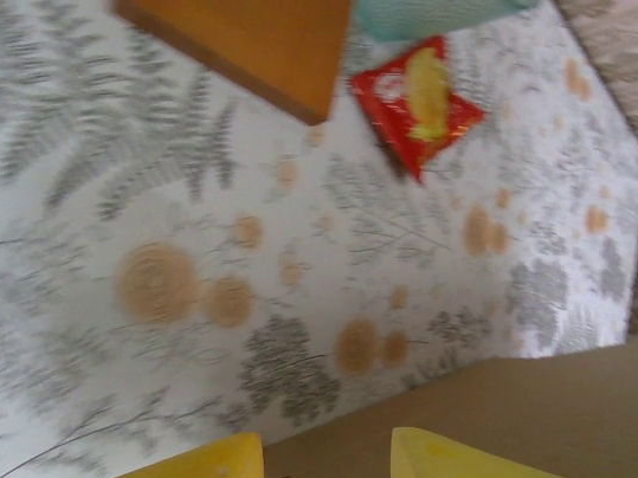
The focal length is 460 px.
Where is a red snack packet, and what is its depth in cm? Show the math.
Position in the image: (405, 95)
Opposite edges: (395, 59), (443, 147)
Apparent size = √((443 - 395)² + (147 - 59)²) = 100 px
Real size ≈ 7.2 cm
Distance from the camera = focal length × real size / apparent size = 460 × 7.2 / 100 = 33.1 cm
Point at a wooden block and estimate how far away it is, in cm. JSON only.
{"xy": [279, 47], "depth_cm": 23.9}
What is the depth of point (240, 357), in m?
0.258
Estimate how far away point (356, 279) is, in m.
0.314
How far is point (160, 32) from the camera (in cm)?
20.8
